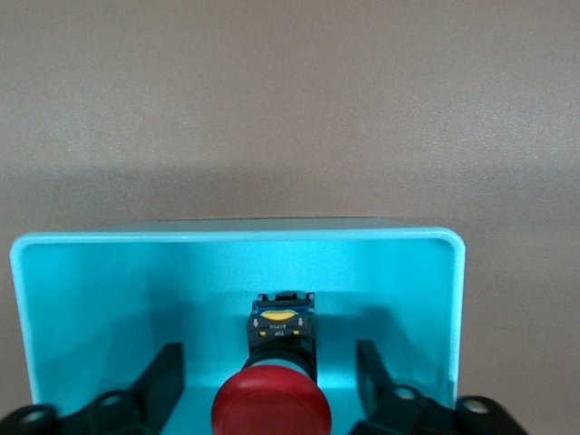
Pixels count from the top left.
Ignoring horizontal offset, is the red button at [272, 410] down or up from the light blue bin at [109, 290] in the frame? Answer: down
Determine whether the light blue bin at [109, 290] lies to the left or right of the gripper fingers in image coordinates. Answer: left
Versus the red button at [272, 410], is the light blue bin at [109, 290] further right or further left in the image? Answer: left
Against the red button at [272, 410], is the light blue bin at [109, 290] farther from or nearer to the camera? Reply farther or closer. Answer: farther
